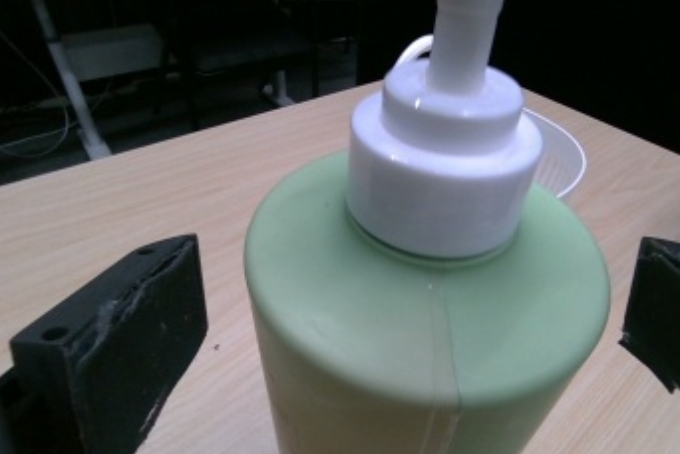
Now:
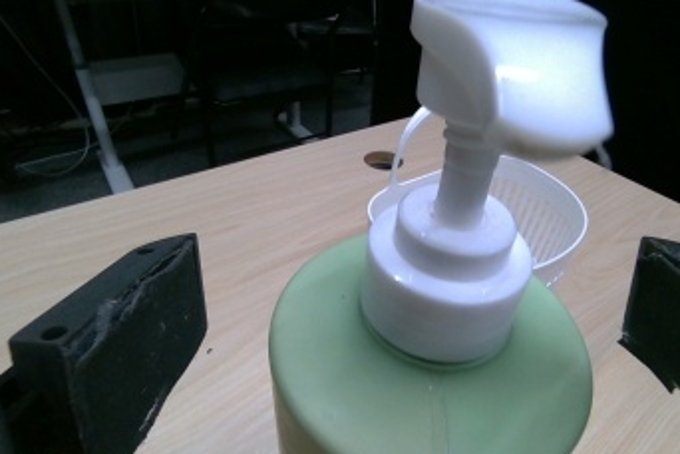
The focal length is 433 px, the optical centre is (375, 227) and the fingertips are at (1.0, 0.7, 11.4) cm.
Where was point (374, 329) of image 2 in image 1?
[364, 229]
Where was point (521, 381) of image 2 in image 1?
[529, 281]
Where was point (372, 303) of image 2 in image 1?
[361, 199]
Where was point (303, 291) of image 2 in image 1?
[282, 202]
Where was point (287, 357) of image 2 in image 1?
[263, 268]
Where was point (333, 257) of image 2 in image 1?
[315, 170]
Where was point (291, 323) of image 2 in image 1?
[268, 234]
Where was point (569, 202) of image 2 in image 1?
[567, 144]
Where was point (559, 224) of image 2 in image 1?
[557, 170]
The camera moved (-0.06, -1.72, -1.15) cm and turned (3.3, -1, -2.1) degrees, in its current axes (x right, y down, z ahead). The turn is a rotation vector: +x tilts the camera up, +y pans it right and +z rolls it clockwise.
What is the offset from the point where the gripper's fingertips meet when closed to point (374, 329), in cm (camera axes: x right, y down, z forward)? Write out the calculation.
Same point in image 1: (364, 229)
Lens distortion: small
With the camera's turn undone = (364, 229) rotated by (-3.3, 1, 2.1) degrees = (371, 254)
Disparity in y = 254 − 329 = -75 px
Pixels from centre = 254 − 227 = 27 px
Depth = (focal length × move down − pixels from centre × move ahead) ÷ disparity = (433 × (-1.72) − 27 × (-1.15)) ÷ (-75) = (-744.76 − (-31.05)) ÷ (-75) = -713.71 ÷ (-75) = 9.5 cm
Right of the camera = (x − centre x) × depth ÷ focal length = (374 − 375) × 9.5 ÷ 433 = 0.0 cm
Down from the camera = (y − centre y) × depth ÷ focal length = (329 − 227) × 9.5 ÷ 433 = 2.2 cm
Offset = (right, down, depth) − fingertips = (0.0, 2.2, 9.5) − (1.0, 0.7, 11.4) = (-1.0, 1.5, -1.9) cm
Is that point where the fingertips would close? yes
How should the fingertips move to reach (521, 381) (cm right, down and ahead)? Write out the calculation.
Same point in image 1: (529, 281)
Lens distortion: small
With the camera's turn undone = (529, 281) rotated by (-3.3, 1, 2.1) degrees = (536, 313)
Disparity in y = 313 − 381 = -68 px
Pixels from centre = 313 − 227 = 86 px
Depth = (focal length × move down − pixels from centre × move ahead) ÷ disparity = (433 × (-1.72) − 86 × (-1.15)) ÷ (-68) = (-744.76 − (-98.9)) ÷ (-68) = -645.86 ÷ (-68) = 9.5 cm
Right of the camera = (x − centre x) × depth ÷ focal length = (521 − 375) × 9.5 ÷ 433 = 3.2 cm
Down from the camera = (y − centre y) × depth ÷ focal length = (381 − 227) × 9.5 ÷ 433 = 3.4 cm
Offset = (right, down, depth) − fingertips = (3.2, 3.4, 9.5) − (1.0, 0.7, 11.4) = (2.2, 2.7, -1.9) cm
Is that point where the fingertips would close? no
